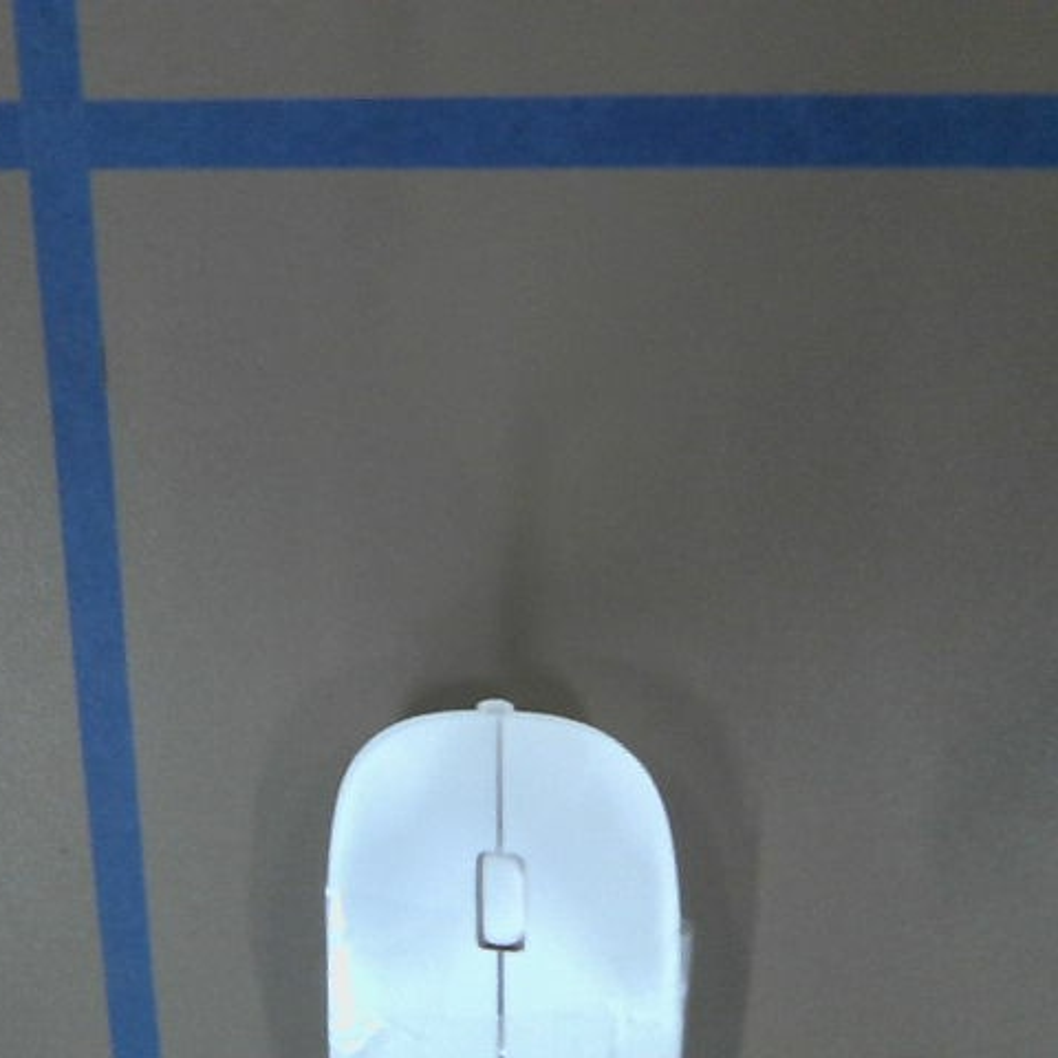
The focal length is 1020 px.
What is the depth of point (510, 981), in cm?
15.9
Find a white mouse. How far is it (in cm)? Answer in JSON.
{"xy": [505, 876], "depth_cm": 15.9}
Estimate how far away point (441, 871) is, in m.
0.160
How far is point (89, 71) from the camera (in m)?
0.155
